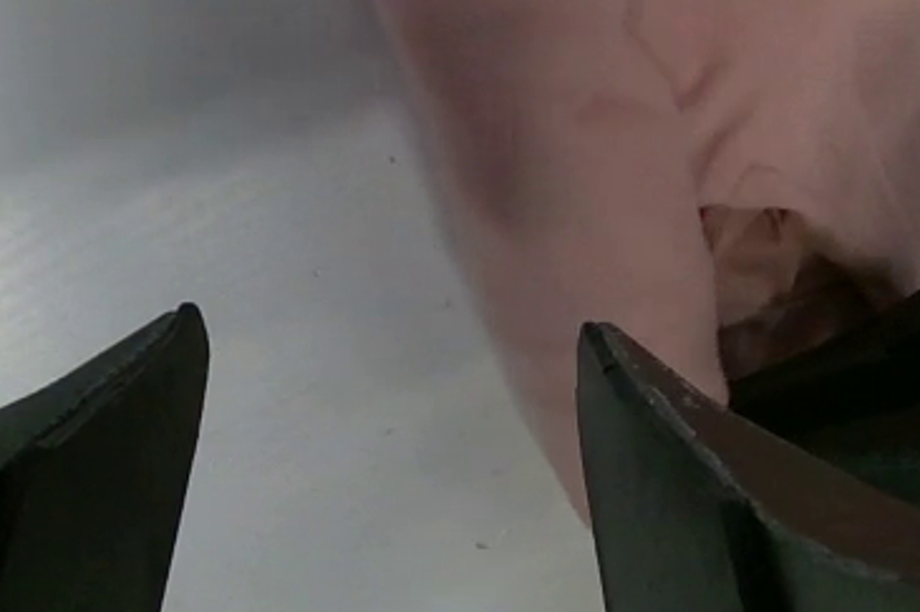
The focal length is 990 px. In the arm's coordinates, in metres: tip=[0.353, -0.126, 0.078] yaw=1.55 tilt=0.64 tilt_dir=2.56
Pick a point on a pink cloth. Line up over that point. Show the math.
Pink cloth: pixel (752, 21)
Spot straight below the gripper: (286, 205)
Offset right in the image ≈ 0.106 m
Offset up in the image ≈ 0.035 m
Image right, in the arm's axes = (cos(yaw), sin(yaw)) = (cos(1.55), sin(1.55)) = (0.021, 1.000)
Image up, in the arm's axes = (-sin(yaw), cos(yaw)) = (-1.000, 0.021)
Move = offset right × image right + offset up × image up = 0.106 × (0.021, 1.000) + 0.035 × (-1.000, 0.021) = (-0.033, 0.107) m
New position = tip + move = (0.353, -0.126) + (-0.033, 0.107) = (0.320, -0.019) m
Distance to move = √((-0.033)² + 0.107²) = 0.112 m
Already lined up (within 0.02 m)? 0.112 ≥ 0.02, so no
